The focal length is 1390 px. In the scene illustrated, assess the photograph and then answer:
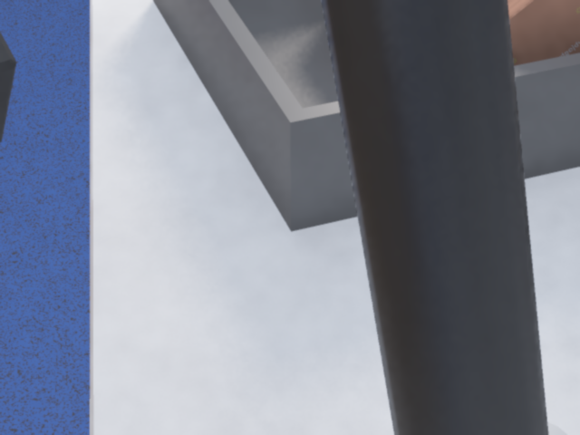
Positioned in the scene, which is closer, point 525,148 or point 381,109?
point 381,109

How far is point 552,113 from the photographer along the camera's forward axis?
82.1 cm

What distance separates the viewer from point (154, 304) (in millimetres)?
753

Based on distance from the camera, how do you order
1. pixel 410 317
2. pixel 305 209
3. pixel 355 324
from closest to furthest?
pixel 410 317 < pixel 355 324 < pixel 305 209

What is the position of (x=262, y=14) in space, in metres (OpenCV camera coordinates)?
(-0.020, -0.147, 1.006)

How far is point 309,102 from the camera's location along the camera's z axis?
2.983 feet

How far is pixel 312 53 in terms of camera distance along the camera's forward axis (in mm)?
961

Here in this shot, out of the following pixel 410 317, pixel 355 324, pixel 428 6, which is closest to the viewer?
pixel 428 6

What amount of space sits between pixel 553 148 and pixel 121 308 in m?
0.279

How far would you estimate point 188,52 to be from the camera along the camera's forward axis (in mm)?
954

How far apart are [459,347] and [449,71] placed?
8.8 cm

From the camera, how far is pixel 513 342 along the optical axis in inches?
16.08

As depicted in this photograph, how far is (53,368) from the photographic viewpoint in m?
2.072

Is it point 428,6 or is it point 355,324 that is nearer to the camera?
point 428,6

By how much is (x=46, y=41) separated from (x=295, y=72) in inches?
78.69

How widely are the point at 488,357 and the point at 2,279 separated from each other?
190.7 centimetres

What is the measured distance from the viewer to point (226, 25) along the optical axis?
0.845 m

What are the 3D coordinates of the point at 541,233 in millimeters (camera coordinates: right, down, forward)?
(145, 9, 801)

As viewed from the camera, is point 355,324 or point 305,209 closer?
point 355,324

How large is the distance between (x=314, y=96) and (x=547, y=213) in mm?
185

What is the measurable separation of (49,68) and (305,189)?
2.059 m

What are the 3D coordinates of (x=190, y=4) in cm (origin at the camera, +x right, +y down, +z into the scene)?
(-6.6, -14.1, 91.9)

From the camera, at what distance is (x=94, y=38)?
98.5cm
